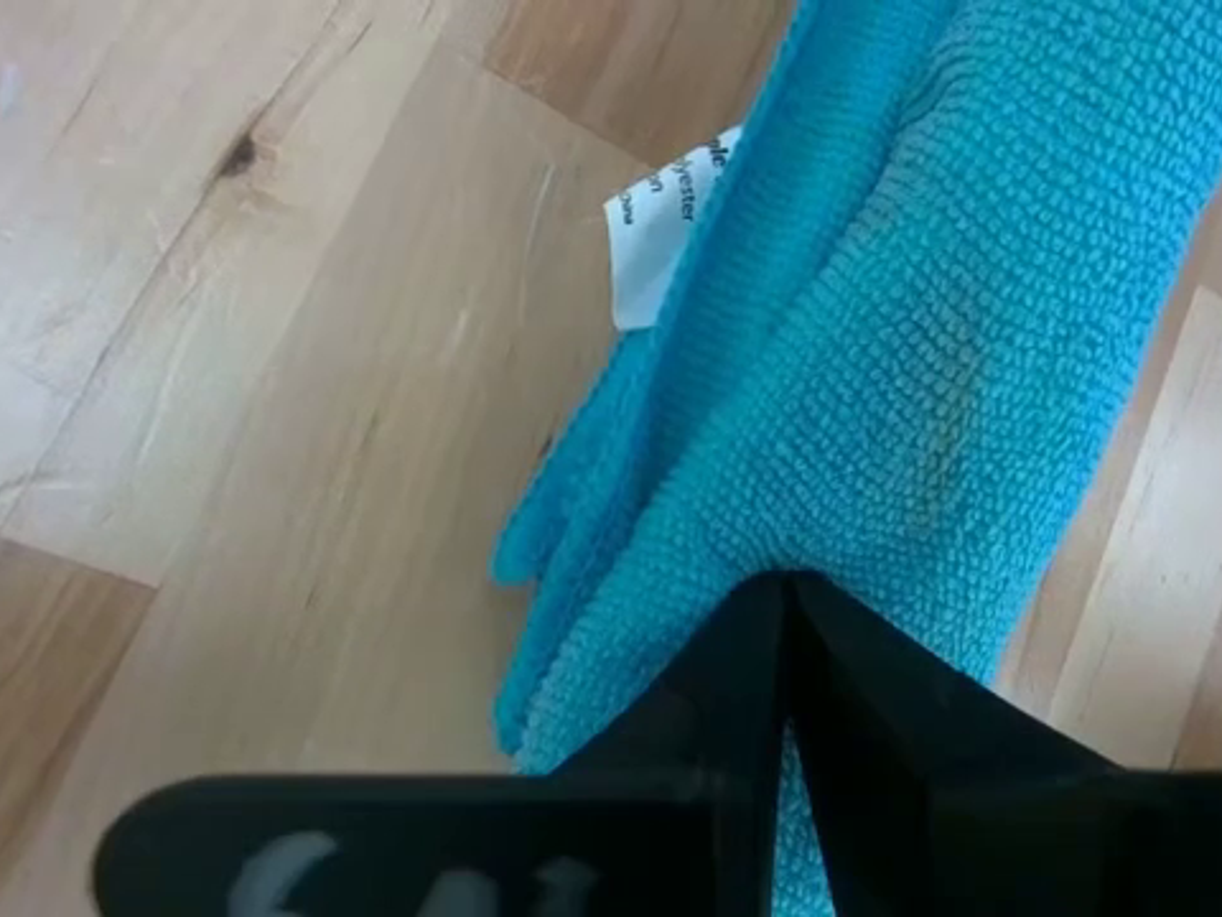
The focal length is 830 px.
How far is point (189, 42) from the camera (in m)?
0.122
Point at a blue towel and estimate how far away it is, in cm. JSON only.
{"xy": [846, 424], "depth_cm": 11.0}
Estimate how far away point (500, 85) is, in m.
0.137
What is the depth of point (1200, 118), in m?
0.116
